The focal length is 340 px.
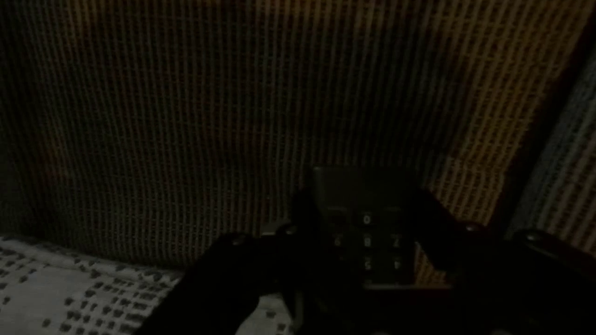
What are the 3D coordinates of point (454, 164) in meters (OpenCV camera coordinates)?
(0.085, -0.003, 0.187)

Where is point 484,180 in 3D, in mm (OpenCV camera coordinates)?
(102, 6, 188)

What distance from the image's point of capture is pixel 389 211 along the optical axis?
0.15m

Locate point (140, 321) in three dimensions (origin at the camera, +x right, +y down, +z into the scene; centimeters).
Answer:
(-8.9, 8.5, 19.1)

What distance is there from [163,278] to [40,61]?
0.500ft

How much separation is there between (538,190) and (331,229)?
0.11 meters

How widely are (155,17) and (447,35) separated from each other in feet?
0.48

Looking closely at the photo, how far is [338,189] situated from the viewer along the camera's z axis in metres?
0.15

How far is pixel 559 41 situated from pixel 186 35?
180 millimetres

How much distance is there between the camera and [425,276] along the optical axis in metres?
0.21

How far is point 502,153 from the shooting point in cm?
18.2

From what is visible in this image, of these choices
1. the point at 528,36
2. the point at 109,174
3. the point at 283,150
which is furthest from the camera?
the point at 109,174

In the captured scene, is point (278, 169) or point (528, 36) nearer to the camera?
point (528, 36)

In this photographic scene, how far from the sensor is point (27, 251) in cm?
22.2

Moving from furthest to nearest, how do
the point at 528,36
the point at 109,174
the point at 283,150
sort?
the point at 109,174 > the point at 283,150 > the point at 528,36

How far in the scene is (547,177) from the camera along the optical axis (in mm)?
170

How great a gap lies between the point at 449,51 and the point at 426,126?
0.04 metres

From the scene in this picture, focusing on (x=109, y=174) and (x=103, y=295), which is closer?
(x=103, y=295)

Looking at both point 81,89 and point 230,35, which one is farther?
point 81,89

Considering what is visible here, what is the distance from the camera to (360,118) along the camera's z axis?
18.5 cm

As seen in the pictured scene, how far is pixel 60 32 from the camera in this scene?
19.6 centimetres

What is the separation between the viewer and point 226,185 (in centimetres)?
21.7

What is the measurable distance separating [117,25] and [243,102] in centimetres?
8.0
